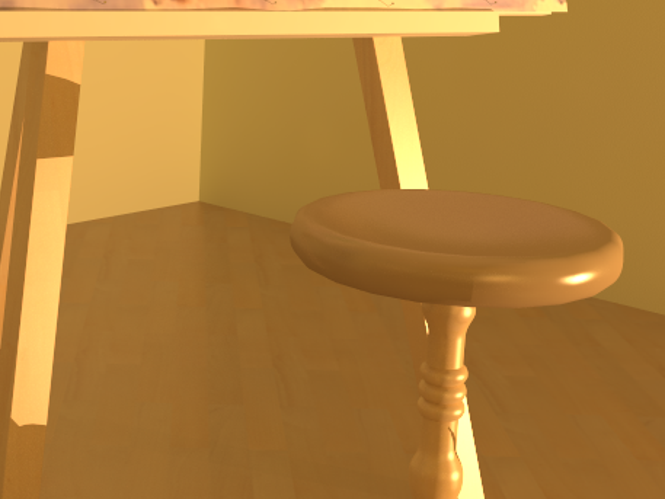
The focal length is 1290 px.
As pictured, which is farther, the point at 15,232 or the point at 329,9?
the point at 329,9

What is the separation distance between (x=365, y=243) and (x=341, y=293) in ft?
6.01

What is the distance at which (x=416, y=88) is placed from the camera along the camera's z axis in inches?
134

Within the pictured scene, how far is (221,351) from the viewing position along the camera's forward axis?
2617 mm

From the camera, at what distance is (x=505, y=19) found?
3.22 m

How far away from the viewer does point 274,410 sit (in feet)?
7.61

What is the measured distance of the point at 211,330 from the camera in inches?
108

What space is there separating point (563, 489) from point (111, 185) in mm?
1980

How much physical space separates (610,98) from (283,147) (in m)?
1.04

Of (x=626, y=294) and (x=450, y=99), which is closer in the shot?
(x=626, y=294)

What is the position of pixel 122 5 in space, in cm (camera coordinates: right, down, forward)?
(-25, -29, 153)

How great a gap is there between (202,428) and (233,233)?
56.4 inches

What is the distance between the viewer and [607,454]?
2.23 meters

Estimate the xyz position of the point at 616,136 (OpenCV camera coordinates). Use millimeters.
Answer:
(663, -268, 3082)

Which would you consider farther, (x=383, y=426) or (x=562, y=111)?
(x=562, y=111)

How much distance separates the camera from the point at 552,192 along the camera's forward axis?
3.21 m

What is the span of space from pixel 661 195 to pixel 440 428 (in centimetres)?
177

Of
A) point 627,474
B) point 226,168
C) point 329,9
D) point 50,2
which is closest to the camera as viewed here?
point 50,2

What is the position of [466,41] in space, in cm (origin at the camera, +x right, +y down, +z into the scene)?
(34, -53, 330)

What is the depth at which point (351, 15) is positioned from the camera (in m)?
1.72

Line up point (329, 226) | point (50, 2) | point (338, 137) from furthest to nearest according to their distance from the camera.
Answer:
point (338, 137) > point (50, 2) > point (329, 226)

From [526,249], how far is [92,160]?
8.04 ft

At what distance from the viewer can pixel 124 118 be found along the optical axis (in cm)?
368
